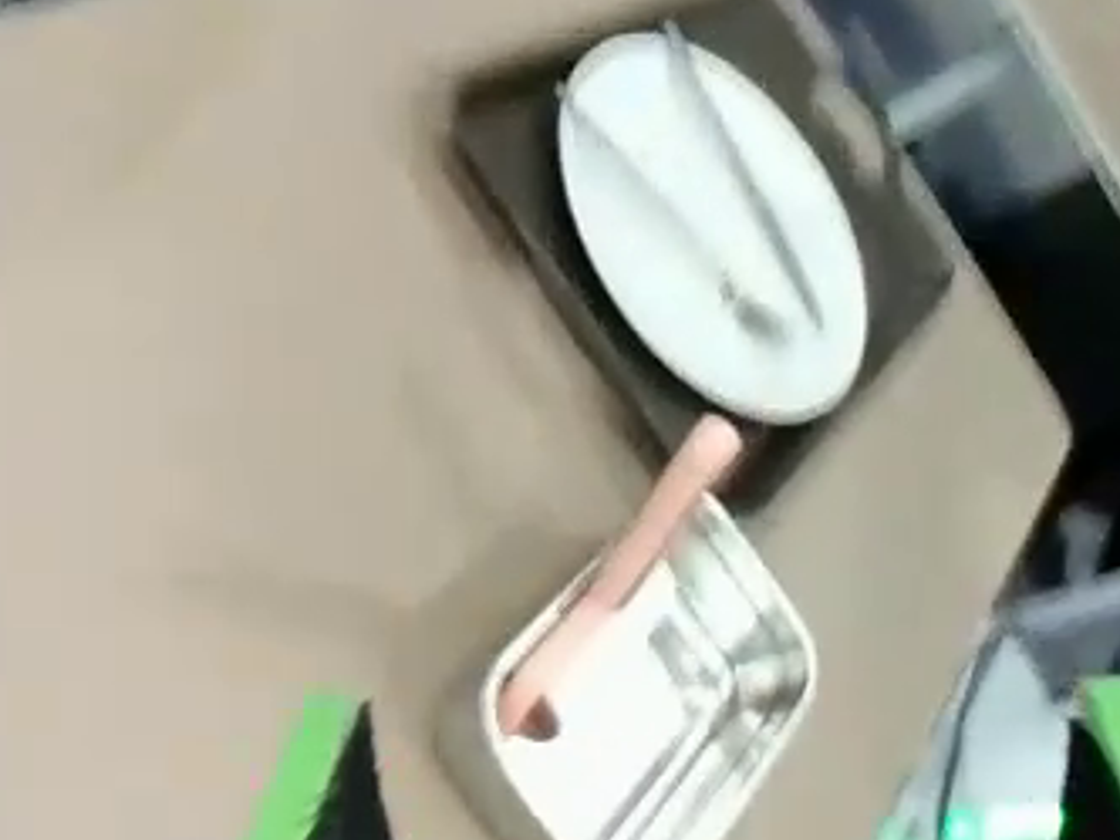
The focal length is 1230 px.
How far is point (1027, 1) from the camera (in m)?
1.84
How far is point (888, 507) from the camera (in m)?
0.79
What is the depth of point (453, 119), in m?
0.63
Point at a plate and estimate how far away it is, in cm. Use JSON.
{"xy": [710, 227], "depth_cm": 74.5}
